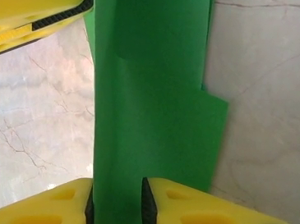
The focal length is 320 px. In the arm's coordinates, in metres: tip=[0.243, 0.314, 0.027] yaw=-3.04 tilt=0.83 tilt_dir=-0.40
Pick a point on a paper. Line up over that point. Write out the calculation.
Paper: at (151, 39)
Going straight down, the gripper lands at: (127, 190)
Offset right in the image ≈ 0.000 m
Offset up in the image ≈ 0.044 m
Image right, in the arm's axes = (cos(yaw), sin(yaw)) = (cos(-3.04), sin(-3.04)) = (-0.995, -0.101)
Image up, in the arm's axes = (-sin(yaw), cos(yaw)) = (0.101, -0.995)
Move = offset right × image right + offset up × image up = 0.000 × (-0.995, -0.101) + 0.044 × (0.101, -0.995) = (0.004, -0.044) m
Target = tip + move = (0.243, 0.314) + (0.004, -0.044) = (0.247, 0.270) m
Distance to move = √(0.004² + (-0.044)²) = 0.044 m
Lined up already (within 0.02 m)? 0.044 ≥ 0.02, so no
